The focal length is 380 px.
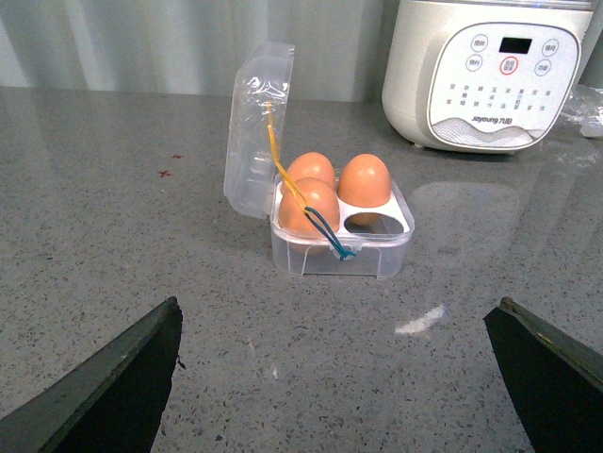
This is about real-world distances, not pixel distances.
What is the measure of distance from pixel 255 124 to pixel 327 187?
0.07 m

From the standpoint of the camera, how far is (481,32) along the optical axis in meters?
0.38

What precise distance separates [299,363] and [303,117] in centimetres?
46.5

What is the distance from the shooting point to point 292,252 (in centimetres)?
25.3

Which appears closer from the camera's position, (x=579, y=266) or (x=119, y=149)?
(x=579, y=266)

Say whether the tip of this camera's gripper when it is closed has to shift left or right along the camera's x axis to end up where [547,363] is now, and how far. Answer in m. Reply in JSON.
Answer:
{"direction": "right", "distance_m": 0.044}

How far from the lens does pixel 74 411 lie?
6.2 cm

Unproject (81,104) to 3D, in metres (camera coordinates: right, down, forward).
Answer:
(-0.353, -0.206, 0.600)

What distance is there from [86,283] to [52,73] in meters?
0.59

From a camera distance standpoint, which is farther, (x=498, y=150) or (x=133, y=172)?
(x=498, y=150)

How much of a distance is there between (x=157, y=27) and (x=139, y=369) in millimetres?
686

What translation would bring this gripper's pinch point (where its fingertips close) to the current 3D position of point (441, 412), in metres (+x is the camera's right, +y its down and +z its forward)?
(0.060, 0.067, 0.082)

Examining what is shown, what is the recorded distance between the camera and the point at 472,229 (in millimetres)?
332

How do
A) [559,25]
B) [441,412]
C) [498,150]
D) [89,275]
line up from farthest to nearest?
1. [498,150]
2. [559,25]
3. [89,275]
4. [441,412]

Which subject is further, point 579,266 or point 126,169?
point 126,169

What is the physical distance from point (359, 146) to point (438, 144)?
97 mm

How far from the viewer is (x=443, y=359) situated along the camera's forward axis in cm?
21.1

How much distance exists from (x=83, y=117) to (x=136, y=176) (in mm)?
242

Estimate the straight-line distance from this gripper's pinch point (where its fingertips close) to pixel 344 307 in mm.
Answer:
144

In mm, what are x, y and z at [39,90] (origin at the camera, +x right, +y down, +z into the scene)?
(-461, -250, 657)

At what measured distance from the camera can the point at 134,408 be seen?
7.7cm

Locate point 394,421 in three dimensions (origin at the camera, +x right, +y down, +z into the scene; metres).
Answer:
(0.045, 0.090, 0.179)

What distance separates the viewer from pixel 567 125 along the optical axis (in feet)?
1.85

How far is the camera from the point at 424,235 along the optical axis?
32.1 centimetres

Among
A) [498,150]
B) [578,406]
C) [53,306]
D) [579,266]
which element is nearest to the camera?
[578,406]

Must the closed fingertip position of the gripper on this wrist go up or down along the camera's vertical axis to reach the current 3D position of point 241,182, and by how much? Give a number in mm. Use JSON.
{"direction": "up", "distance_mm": 53}

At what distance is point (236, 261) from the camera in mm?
275
